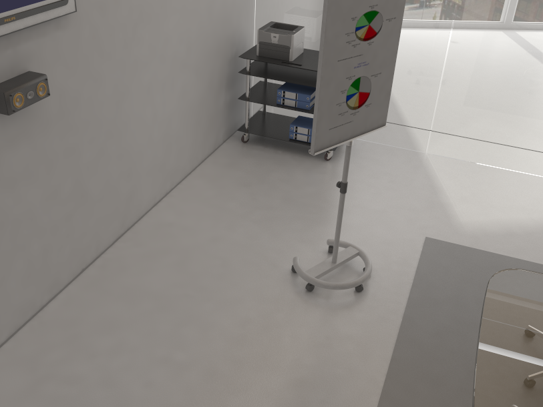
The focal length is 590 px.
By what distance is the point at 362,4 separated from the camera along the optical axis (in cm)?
311

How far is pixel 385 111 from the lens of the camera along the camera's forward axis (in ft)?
12.1

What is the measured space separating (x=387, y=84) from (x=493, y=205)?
202 centimetres

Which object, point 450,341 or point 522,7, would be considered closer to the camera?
point 450,341

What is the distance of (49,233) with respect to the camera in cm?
360

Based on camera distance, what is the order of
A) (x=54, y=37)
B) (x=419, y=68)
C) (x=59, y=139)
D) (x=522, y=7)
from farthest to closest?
(x=419, y=68), (x=522, y=7), (x=59, y=139), (x=54, y=37)

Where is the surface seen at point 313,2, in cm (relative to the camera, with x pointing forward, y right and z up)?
(553, 39, 187)

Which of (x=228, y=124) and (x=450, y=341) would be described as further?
(x=228, y=124)

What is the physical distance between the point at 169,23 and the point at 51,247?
1.84 meters

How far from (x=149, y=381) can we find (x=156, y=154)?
1952 mm

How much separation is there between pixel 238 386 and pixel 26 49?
2.08 meters

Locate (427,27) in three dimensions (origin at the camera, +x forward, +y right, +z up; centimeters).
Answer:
(526, 139, 157)

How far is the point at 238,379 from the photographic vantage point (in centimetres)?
326

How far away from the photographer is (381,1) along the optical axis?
10.5 feet

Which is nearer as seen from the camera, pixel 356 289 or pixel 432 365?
pixel 432 365

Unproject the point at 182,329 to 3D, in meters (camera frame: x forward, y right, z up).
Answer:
(3.57, -0.54, -0.76)

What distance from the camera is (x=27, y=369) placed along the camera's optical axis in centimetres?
326

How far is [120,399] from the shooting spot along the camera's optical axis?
10.2 ft

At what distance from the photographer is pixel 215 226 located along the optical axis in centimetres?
455

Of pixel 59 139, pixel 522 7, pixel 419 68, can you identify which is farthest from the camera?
pixel 419 68

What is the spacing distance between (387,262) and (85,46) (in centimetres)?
245

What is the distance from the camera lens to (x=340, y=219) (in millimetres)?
3844

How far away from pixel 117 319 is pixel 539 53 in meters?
4.06
